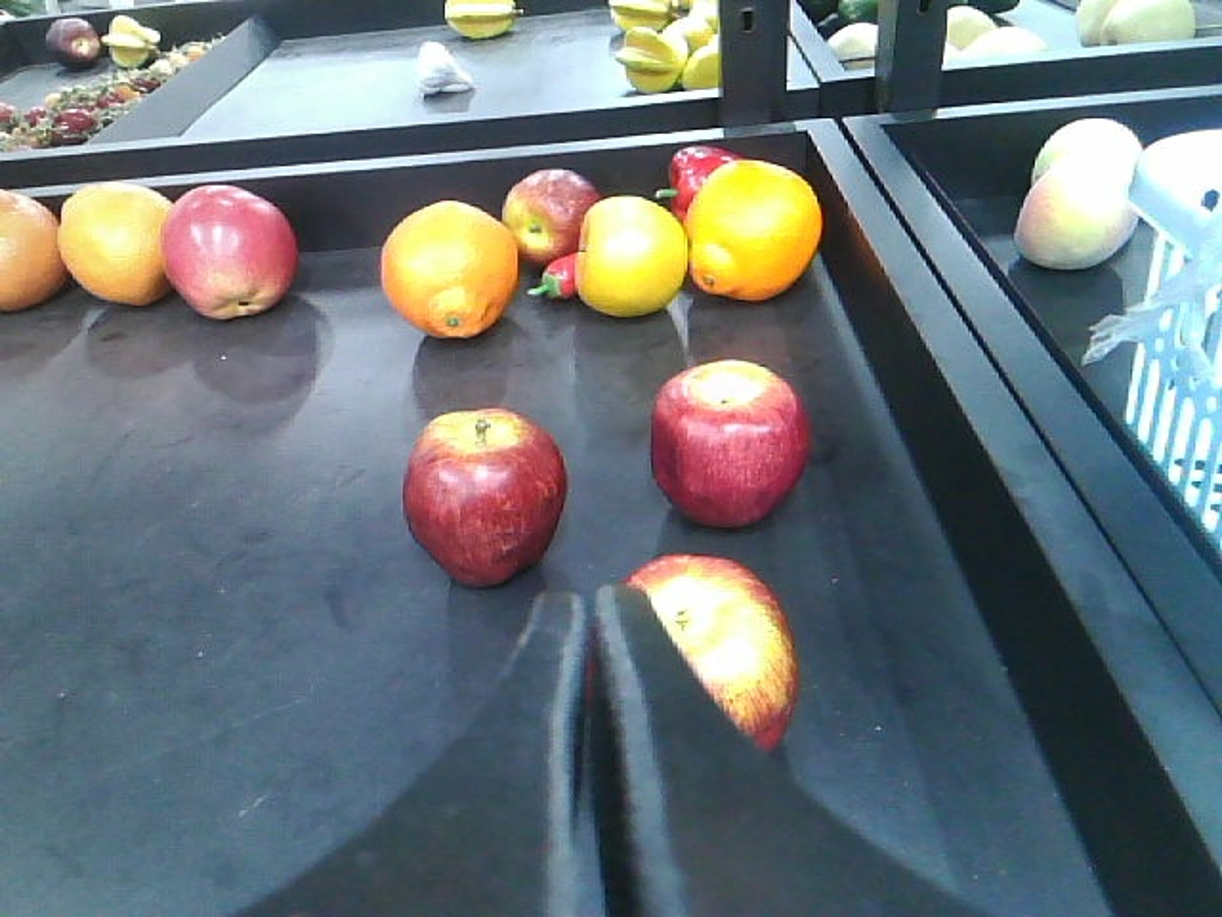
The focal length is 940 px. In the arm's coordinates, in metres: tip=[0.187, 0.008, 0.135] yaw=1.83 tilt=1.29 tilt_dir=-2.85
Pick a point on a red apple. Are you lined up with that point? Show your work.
Red apple: at (485, 482)
Spot straight below the gripper: (589, 654)
Gap right in the image ≈ -0.055 m
Gap up in the image ≈ 0.235 m
Image right, in the arm's axes = (cos(yaw), sin(yaw)) = (cos(1.83), sin(1.83)) = (-0.256, 0.967)
Image up, in the arm's axes = (-sin(yaw), cos(yaw)) = (-0.967, -0.256)
Move = gap right × image right + gap up × image up = -0.055 × (-0.256, 0.967) + 0.235 × (-0.967, -0.256) = (-0.213, -0.113) m
Target = tip + move = (0.187, 0.008) + (-0.213, -0.113) = (-0.026, -0.105) m
Distance to move = √((-0.213)² + (-0.113)²) = 0.241 m
Lined up (within 0.02 m)? 0.241 ≥ 0.02, so no
